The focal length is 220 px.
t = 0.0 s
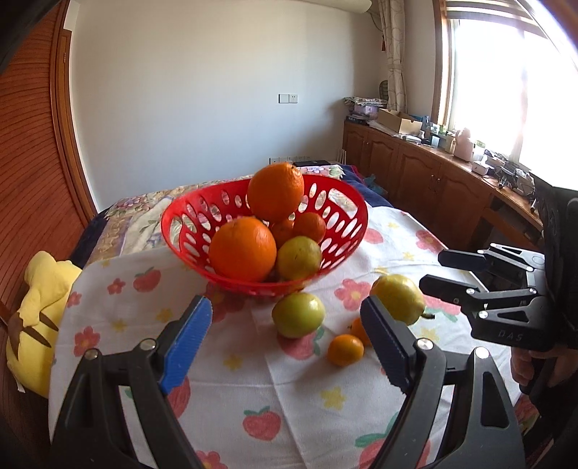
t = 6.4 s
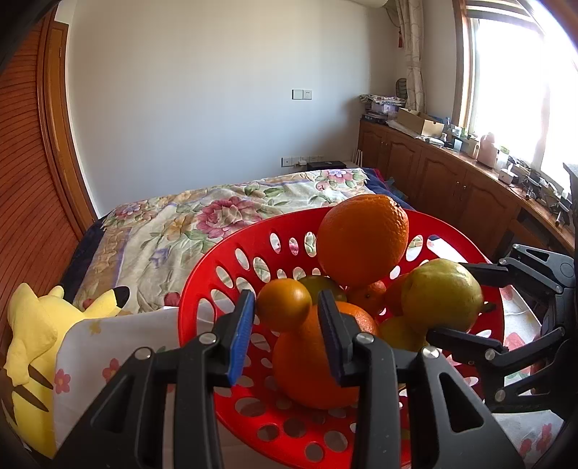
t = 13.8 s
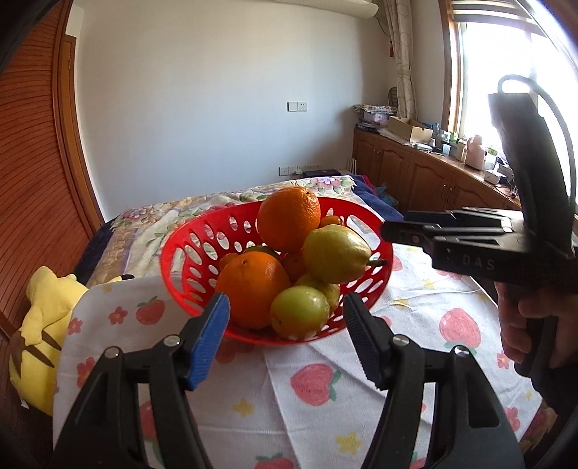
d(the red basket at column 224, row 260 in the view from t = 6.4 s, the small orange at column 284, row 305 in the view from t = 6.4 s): 8 cm
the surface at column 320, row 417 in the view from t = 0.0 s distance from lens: 16 cm
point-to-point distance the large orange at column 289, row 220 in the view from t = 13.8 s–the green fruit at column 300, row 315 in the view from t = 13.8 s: 12 cm
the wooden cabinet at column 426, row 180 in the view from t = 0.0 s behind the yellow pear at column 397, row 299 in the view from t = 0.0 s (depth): 103 cm
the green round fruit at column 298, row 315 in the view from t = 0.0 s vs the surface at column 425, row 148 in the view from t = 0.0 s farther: the surface at column 425, row 148 in the view from t = 0.0 s
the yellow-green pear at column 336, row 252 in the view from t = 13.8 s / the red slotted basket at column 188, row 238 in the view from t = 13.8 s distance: 17 cm
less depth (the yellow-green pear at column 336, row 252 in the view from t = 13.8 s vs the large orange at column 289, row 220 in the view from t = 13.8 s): the yellow-green pear
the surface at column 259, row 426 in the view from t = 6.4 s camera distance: 8 cm
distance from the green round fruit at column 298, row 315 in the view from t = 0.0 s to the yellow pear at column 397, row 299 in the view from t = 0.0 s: 11 cm
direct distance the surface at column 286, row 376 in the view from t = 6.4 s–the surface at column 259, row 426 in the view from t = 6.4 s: 4 cm
